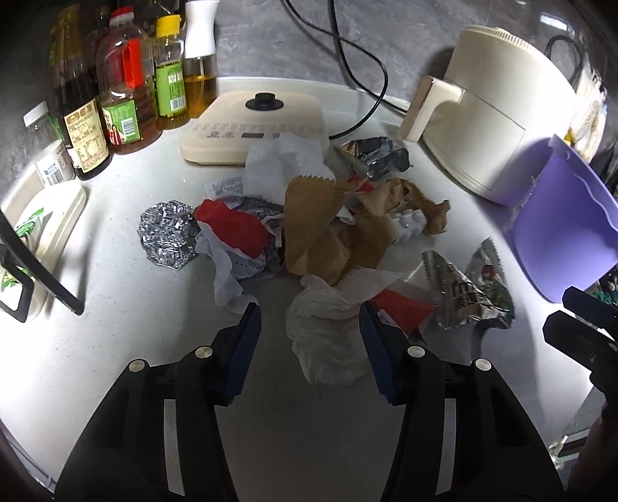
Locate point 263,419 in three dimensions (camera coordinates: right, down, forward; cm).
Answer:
(-2.5, 9.8, 10.7)

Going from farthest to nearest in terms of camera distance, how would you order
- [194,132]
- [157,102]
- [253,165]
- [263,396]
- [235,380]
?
[157,102]
[194,132]
[253,165]
[263,396]
[235,380]

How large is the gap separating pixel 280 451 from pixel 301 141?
0.816 ft

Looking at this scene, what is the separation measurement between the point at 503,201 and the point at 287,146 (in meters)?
0.333

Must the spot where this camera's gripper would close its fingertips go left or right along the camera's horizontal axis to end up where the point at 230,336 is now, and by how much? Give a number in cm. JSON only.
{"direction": "left", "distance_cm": 3.1}

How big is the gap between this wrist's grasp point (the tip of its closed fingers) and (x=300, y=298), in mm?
10

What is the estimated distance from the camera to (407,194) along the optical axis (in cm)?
21.6

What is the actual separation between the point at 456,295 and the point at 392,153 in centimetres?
16.3

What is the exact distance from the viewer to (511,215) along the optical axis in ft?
0.949

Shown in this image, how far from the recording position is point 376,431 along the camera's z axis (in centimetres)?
10.9

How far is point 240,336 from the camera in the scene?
0.089 m

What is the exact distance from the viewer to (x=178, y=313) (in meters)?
0.138

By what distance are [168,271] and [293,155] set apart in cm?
14.0

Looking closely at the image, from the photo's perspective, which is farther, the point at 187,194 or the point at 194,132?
the point at 194,132

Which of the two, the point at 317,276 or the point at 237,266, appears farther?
the point at 317,276

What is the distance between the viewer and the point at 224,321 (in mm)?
141

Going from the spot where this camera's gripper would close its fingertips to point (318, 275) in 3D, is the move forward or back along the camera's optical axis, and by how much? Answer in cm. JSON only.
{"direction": "forward", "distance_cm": 2.8}

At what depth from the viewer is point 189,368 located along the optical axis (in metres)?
0.065

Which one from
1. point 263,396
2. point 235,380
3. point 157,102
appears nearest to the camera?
point 235,380

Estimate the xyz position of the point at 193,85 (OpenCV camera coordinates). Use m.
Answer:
(-0.178, -0.252, 0.274)

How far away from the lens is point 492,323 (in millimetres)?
136

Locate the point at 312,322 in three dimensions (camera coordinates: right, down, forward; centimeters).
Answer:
(0.3, 4.3, 13.4)

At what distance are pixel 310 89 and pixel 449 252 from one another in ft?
1.142

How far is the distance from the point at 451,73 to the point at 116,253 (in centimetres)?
48.8

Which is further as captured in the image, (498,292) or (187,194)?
(187,194)

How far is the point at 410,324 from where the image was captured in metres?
0.131

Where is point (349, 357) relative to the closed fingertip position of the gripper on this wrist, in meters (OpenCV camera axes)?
(0.024, 0.029, -0.004)
